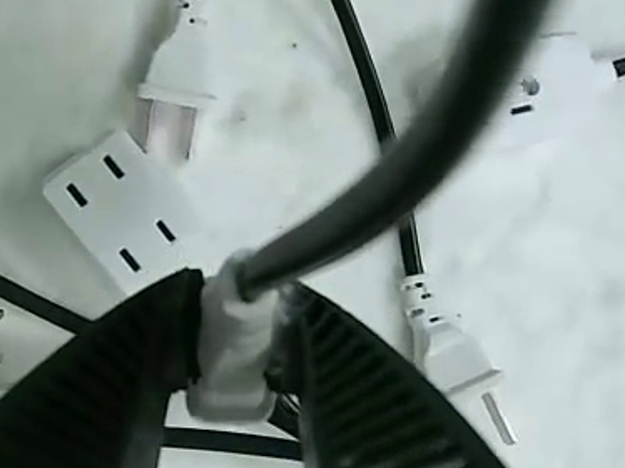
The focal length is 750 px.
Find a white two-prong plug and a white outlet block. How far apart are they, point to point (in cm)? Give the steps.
White two-prong plug: pixel (231, 371), depth ≈ 12.5 cm
White outlet block: pixel (126, 211), depth ≈ 19.6 cm
Gap across the image ≈ 4.0 cm
Depth gap = 19.6 - 12.5 = 7.1 cm
Straight-line distance = sqrt(gap across the image^2 + depth gap^2) = sqrt(4.0^2 + 7.1^2) = 8.1 cm
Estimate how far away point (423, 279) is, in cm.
21.9
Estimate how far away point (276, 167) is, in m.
0.222
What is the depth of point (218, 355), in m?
0.123
